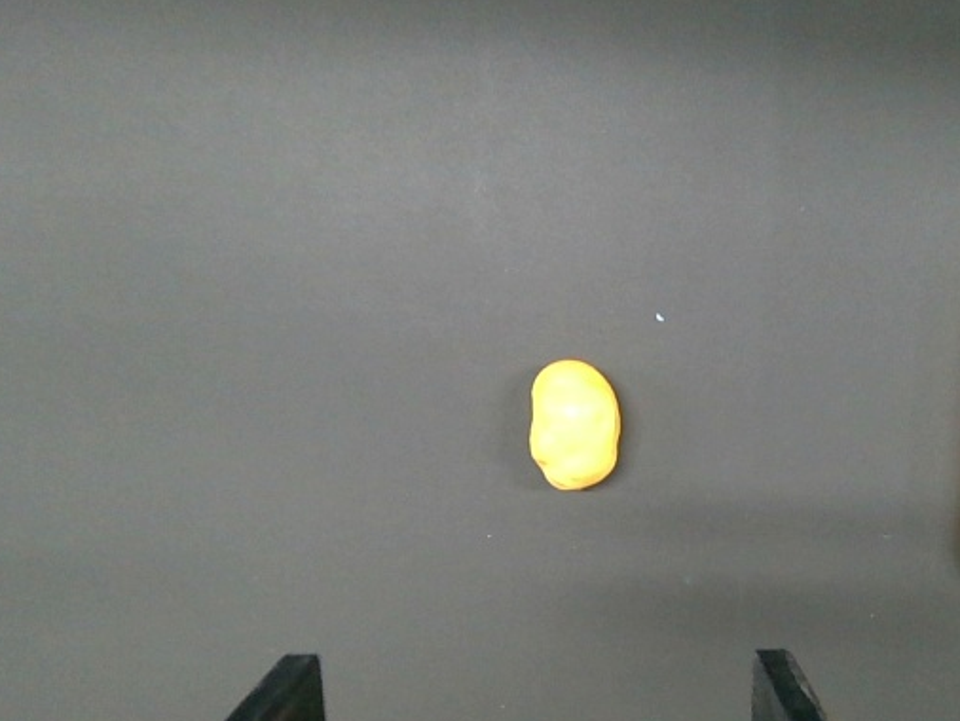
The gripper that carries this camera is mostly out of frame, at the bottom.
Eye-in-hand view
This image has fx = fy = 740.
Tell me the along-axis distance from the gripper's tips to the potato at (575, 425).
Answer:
0.350 m
